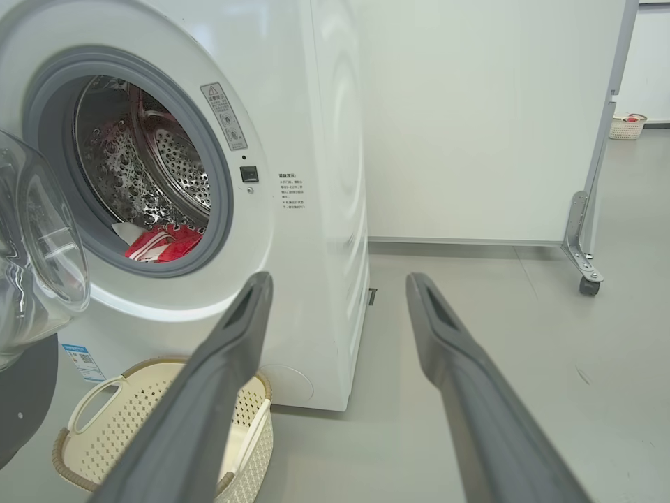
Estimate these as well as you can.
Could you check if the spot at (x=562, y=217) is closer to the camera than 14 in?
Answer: no
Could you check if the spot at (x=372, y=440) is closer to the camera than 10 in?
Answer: no
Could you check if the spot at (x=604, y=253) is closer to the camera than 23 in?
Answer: no
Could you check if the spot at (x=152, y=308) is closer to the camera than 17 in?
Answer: no
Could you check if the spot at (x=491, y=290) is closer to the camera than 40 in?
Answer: yes
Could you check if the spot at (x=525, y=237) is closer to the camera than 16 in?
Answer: no
